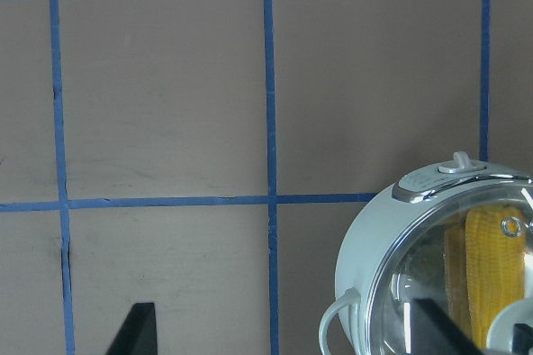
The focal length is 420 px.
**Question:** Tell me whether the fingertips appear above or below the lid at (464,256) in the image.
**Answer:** below

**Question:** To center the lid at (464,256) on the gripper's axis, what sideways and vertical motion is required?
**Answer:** right by 20.1 centimeters, down by 6.3 centimeters

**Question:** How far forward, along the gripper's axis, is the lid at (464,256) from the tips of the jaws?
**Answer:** approximately 24.4 centimeters

